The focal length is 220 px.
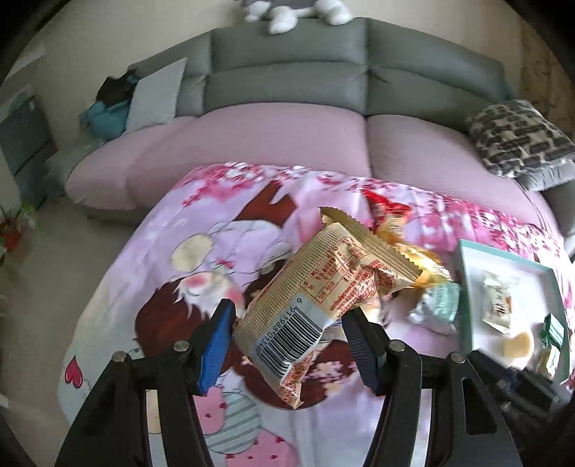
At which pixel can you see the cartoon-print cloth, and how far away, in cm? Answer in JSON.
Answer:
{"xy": [173, 266], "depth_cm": 27.4}

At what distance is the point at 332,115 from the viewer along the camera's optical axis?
67.0 cm

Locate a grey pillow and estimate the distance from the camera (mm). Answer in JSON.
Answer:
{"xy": [155, 97], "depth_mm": 821}

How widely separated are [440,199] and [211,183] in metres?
0.452

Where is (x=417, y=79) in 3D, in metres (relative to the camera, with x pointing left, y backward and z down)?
(-0.556, -0.606, -0.714)

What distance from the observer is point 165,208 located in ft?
1.173

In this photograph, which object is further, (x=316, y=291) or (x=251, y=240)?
(x=251, y=240)

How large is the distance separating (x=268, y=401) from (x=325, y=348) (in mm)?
81

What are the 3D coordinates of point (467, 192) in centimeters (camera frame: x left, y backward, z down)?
(-40.7, -36.3, -12.3)

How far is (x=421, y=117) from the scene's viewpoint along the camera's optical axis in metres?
0.672

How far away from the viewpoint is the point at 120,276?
0.266m

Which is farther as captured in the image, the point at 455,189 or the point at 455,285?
the point at 455,189

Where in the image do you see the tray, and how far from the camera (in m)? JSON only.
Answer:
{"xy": [467, 287], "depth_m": 0.200}

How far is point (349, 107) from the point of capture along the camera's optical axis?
770 millimetres

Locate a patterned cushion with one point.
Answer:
(518, 140)

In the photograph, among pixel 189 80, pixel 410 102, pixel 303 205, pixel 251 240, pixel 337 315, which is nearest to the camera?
pixel 337 315

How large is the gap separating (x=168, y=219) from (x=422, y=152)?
2.014 ft

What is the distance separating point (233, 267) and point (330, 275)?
200mm

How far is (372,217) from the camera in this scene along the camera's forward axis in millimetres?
242

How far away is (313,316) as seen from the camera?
0.281ft

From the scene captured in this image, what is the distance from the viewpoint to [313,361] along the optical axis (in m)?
0.203

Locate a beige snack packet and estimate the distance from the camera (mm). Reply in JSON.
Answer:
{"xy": [316, 287], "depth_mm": 89}

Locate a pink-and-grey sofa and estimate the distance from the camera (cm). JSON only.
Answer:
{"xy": [288, 137], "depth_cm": 54.6}
